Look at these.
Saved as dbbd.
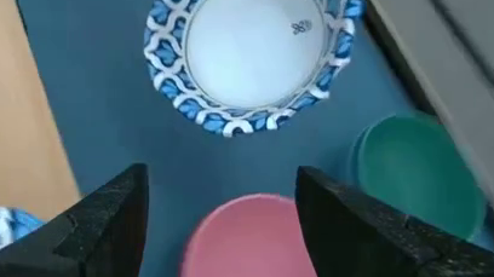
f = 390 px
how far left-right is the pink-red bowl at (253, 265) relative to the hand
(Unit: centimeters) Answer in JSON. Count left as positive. {"left_cm": -5.1}
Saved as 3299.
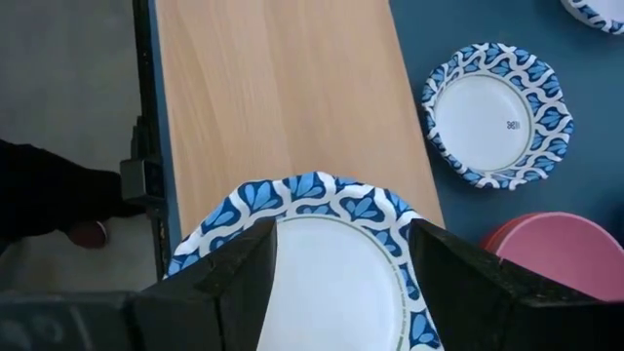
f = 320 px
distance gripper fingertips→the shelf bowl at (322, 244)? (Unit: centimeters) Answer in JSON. {"value_cm": 11.4}
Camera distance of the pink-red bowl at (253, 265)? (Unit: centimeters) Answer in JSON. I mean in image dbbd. {"value_cm": 38.3}
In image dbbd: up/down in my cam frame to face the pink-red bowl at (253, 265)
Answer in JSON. {"value": "down"}
